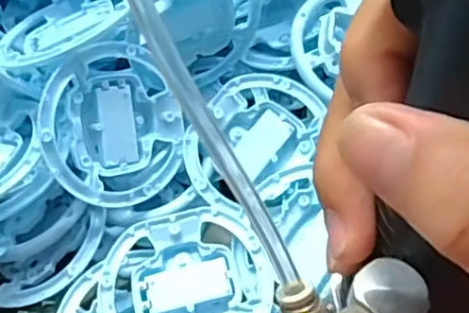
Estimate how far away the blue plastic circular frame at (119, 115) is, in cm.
41.4
